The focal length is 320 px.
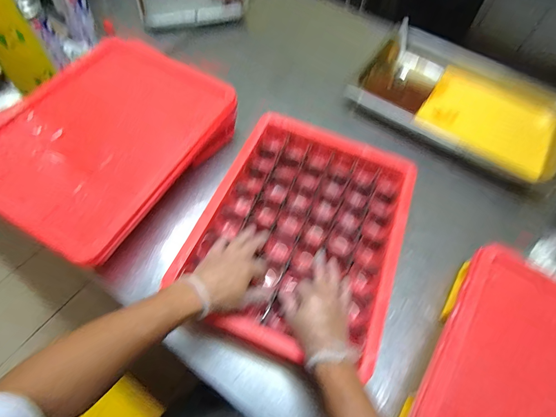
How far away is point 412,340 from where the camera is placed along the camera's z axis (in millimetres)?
578

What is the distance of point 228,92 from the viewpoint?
0.704 metres

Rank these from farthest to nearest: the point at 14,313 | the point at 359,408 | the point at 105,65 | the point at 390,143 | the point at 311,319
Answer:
the point at 14,313 → the point at 390,143 → the point at 105,65 → the point at 311,319 → the point at 359,408

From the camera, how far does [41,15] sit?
759 millimetres

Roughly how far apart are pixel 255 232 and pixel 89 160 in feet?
1.168

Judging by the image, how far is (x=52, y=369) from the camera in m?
0.357

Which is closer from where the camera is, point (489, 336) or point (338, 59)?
point (489, 336)

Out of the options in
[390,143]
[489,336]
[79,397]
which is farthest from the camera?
[390,143]

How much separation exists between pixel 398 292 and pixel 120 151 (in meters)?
0.614

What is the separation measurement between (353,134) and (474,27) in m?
2.097

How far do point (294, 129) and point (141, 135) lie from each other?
0.327m

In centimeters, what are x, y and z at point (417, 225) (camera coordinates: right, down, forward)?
(30.3, 3.6, 70.5)

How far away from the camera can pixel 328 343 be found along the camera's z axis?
45.0 cm

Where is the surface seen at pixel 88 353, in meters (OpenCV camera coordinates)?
(-0.221, 0.168, 0.375)

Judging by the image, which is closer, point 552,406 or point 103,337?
point 103,337

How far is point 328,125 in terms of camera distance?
2.897ft

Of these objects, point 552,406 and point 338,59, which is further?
point 338,59

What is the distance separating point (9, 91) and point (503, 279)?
3.898ft

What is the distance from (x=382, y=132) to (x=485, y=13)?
80.62 inches

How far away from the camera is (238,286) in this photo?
0.475 m

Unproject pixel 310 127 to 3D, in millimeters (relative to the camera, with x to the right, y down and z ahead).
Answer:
(75, -189, 744)

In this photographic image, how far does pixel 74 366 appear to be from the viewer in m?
0.365

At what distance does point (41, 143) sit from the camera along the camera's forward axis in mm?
629
